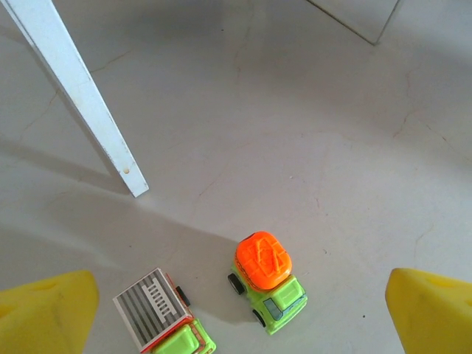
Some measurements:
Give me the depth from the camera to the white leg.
94mm.
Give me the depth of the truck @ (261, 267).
149mm.
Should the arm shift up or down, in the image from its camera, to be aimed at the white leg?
Up.
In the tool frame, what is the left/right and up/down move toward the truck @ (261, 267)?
11mm to the right, 35mm down.
